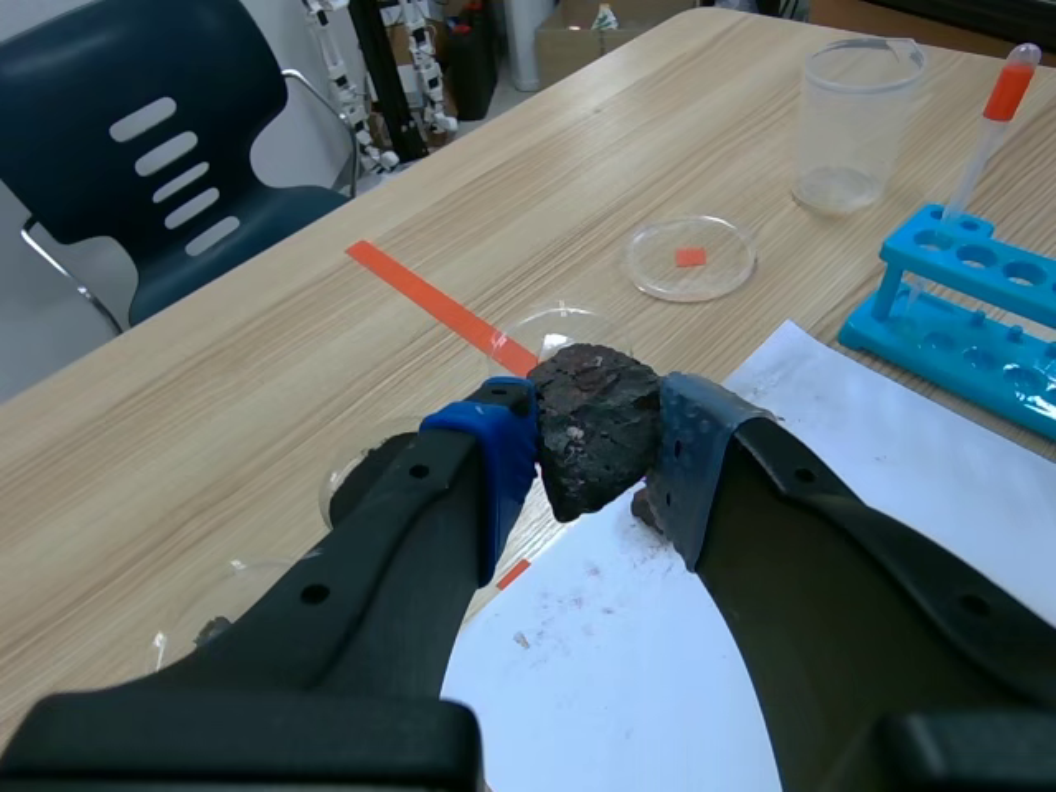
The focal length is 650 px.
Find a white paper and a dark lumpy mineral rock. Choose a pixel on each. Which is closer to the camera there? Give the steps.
White paper: pixel (599, 672), depth ≈ 28.9 cm
Dark lumpy mineral rock: pixel (599, 396), depth ≈ 12.8 cm
Compare the depths: 12.8 < 28.9
Closer: dark lumpy mineral rock
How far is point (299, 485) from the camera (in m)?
0.383
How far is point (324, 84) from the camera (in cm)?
179.5
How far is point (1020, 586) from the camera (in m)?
0.284
